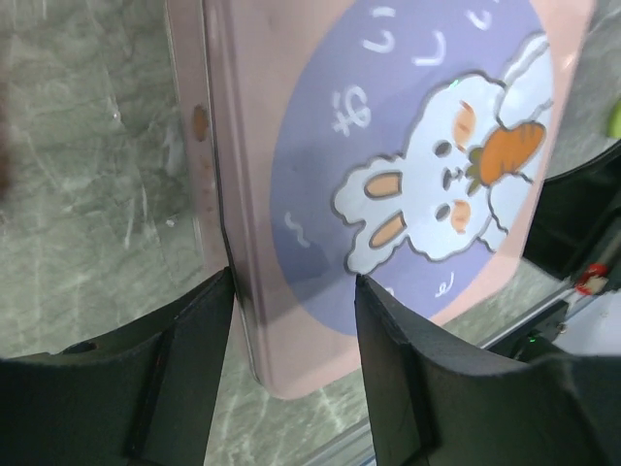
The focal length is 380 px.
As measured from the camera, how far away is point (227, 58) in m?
0.107

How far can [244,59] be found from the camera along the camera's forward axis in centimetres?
10.8

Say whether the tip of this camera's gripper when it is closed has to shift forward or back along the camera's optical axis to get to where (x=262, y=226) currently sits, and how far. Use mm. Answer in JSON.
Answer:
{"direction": "back", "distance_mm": 20}

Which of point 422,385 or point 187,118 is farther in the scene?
point 187,118

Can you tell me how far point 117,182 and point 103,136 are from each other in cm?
2.0

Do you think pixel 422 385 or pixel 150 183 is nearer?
pixel 422 385

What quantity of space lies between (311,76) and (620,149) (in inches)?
7.37

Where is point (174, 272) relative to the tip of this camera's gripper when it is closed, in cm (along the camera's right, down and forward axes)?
(-6.3, 0.1, 4.5)

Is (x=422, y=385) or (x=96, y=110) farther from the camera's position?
(x=96, y=110)

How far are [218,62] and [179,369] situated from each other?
8.3cm

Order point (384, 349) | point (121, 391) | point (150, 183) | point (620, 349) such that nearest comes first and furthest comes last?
point (121, 391) → point (384, 349) → point (150, 183) → point (620, 349)

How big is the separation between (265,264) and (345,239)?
0.116 feet

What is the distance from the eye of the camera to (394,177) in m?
0.154

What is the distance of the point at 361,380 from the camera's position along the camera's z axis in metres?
0.330

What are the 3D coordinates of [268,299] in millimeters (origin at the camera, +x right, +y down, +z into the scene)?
(-15, 24, 141)

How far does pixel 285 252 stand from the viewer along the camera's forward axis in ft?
0.451

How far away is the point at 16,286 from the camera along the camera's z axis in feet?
0.520

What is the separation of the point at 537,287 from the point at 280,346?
418 mm

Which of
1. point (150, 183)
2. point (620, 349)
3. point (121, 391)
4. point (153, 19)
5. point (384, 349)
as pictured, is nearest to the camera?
point (121, 391)

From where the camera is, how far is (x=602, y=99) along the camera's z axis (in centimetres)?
35.4

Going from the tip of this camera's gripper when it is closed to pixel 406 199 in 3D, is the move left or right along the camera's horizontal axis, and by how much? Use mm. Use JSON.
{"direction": "right", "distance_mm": 47}

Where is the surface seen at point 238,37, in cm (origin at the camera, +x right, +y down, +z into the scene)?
(-2.0, -5.5, 10.6)

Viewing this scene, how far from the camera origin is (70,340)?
0.591ft

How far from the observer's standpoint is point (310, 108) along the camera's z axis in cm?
12.3

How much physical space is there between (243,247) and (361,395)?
0.261m

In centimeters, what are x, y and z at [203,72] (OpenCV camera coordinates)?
(-3.3, -5.0, 11.7)

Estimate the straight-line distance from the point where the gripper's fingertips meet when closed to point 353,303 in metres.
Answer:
0.033
